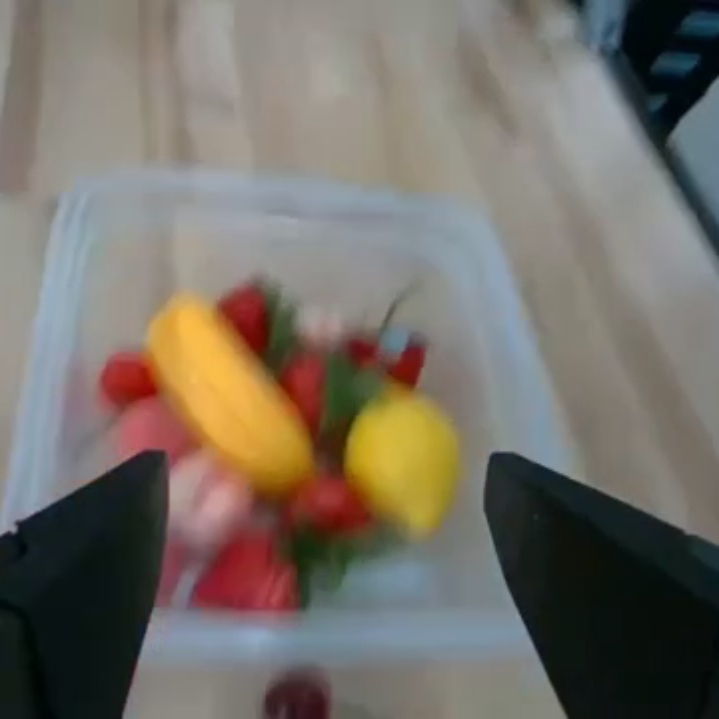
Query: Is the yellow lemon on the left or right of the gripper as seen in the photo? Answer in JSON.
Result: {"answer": "right"}
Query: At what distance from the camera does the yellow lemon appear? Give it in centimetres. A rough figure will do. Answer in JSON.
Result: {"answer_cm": 23}
